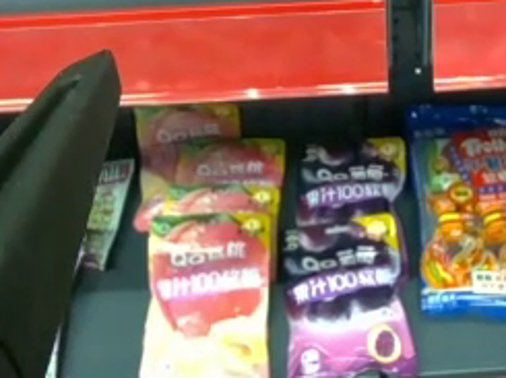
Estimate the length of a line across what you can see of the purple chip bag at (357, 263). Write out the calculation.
Actual size ≈ 10.3 cm
Opposite edges: (285, 268), (401, 261)
Apparent size = √((401 - 285)² + (268 - 261)²) = 116 px
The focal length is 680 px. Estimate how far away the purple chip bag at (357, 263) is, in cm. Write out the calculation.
Distance from the camera = focal length × actual size / apparent size = 680 × 10.3 / 116 = 60.4 cm
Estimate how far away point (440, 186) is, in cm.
63.5
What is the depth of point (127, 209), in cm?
66.1
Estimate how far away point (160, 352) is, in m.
0.57
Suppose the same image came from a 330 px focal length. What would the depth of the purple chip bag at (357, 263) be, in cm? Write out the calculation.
Distance from the camera = focal length × actual size / apparent size = 330 × 10.3 / 116 = 29.3 cm
